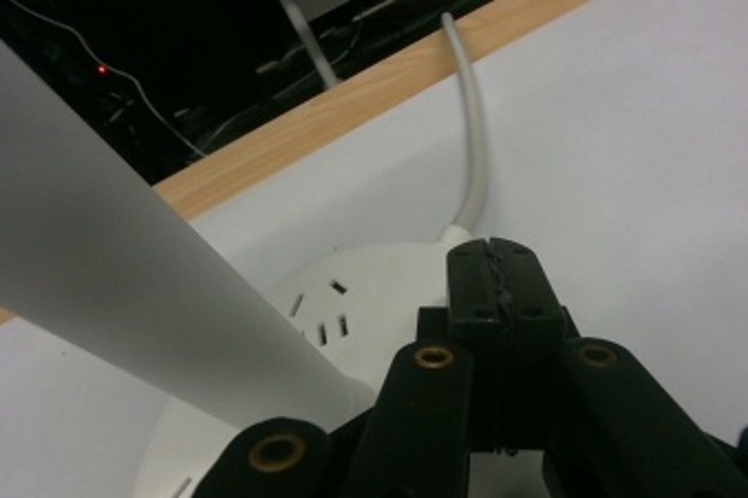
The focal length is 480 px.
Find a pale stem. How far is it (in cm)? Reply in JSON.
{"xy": [115, 274], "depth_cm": 6.1}
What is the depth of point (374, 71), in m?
0.327
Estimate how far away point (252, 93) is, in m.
1.720
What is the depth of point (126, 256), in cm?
6.1
